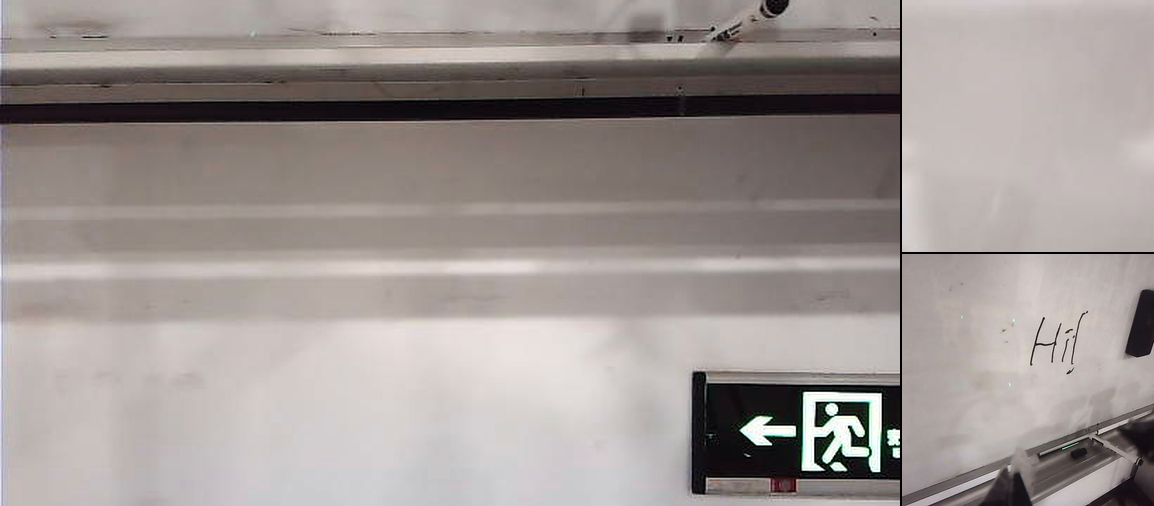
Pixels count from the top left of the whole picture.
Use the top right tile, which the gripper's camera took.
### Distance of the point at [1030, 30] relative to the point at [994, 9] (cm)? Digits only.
1.0

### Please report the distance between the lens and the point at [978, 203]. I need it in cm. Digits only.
17.4

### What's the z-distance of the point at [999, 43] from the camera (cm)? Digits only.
14.3

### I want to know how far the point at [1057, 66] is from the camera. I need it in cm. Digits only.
14.7

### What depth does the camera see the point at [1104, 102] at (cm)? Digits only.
15.3

